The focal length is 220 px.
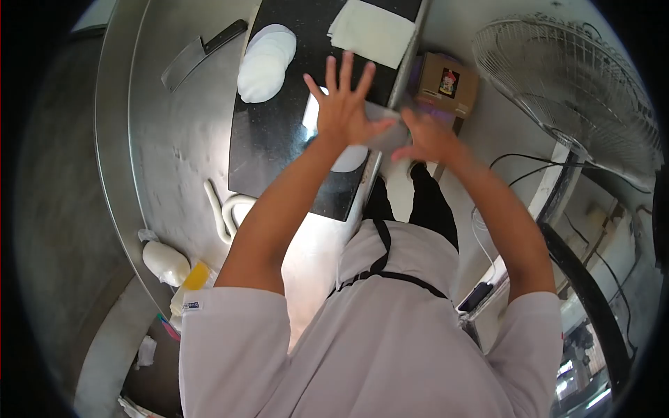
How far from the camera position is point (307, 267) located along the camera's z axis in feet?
2.027

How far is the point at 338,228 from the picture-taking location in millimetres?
548

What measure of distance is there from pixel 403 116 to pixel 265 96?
27.4cm

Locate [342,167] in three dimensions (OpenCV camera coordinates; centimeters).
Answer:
(-0.1, -10.8, 44.4)

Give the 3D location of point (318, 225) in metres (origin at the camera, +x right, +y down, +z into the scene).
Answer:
(-0.064, 0.018, 0.554)

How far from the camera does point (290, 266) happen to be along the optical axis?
2.061 feet

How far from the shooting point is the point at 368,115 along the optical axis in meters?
0.364

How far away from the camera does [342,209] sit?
49.2 cm

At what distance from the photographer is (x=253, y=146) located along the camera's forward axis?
0.426 metres

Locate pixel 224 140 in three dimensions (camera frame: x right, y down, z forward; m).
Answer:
(-0.274, -0.181, 0.418)

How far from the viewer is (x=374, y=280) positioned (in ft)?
1.226

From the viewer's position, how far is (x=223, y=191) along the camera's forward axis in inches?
19.60

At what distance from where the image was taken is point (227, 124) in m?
0.396
